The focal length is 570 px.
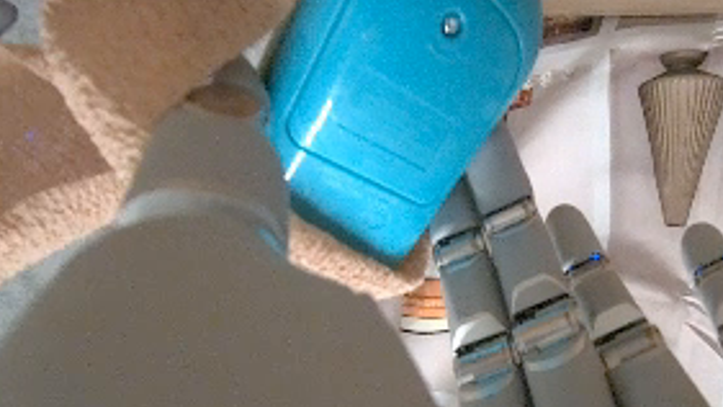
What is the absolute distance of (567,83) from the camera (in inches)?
21.45

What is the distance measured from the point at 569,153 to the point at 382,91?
1.550ft

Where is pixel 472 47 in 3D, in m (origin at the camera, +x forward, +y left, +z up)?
(0.113, -0.022, 0.027)

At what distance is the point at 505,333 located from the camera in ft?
0.398

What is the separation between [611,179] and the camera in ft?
1.697

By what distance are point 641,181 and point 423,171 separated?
1.444ft

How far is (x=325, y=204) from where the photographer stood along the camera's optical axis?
13.0 centimetres

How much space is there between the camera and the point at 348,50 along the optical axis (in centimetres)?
11.6

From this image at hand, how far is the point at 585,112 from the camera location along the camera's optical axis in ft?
1.730

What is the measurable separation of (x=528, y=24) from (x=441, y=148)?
1.10 inches

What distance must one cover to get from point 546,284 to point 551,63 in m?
0.487

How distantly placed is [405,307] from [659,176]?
35.0 centimetres

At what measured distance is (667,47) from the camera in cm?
46.6

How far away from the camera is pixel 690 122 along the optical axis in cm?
45.1

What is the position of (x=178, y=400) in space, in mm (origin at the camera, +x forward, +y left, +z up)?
(48, 14, -15)

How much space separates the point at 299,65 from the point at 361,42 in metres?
0.013

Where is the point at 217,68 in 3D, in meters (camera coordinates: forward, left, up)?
(0.122, 0.025, 0.022)

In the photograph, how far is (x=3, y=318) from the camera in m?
0.804

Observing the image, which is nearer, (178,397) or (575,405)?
(178,397)
